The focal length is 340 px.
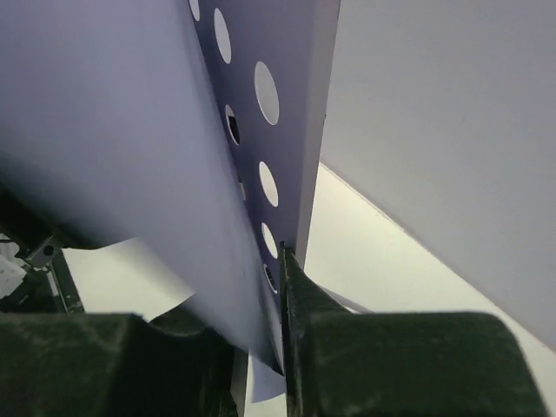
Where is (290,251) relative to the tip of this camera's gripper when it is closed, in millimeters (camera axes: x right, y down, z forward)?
(10, -3, -10)

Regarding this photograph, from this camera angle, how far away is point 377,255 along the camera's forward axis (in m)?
0.805

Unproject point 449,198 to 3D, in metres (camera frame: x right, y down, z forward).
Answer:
(0.344, -0.024, 0.689)

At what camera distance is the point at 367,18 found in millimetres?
643

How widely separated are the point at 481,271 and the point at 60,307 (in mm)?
919

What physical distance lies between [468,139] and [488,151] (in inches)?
1.54

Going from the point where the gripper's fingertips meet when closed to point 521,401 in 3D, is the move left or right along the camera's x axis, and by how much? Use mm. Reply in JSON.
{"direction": "right", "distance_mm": 27}

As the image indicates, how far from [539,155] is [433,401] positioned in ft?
2.036

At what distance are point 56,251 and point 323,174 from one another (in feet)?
2.763

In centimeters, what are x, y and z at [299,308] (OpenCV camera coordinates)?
(0.5, 2.4, 8.2)

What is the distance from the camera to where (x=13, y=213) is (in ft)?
0.597

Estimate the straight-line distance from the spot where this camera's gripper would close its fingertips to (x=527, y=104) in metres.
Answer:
0.529

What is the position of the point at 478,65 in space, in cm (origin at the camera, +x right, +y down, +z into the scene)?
(30.5, -22.3, 52.0)

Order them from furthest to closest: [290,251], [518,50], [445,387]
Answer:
[518,50] > [290,251] > [445,387]

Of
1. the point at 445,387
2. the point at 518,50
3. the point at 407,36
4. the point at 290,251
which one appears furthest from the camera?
the point at 407,36

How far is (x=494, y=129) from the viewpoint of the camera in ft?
1.787

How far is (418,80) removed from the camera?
2.027 feet

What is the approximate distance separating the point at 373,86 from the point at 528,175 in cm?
33.9

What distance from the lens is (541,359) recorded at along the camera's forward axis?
642 mm

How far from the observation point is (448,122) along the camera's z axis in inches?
23.96

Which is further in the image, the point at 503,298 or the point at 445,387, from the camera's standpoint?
the point at 503,298

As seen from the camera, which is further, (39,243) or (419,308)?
(419,308)

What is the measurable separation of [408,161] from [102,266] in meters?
0.748

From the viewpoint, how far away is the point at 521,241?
60.0 centimetres

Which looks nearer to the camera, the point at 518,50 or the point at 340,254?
the point at 518,50

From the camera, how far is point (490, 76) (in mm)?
513

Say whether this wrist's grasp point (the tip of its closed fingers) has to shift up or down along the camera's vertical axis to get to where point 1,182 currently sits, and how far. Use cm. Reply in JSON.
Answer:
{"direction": "up", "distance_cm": 3.4}
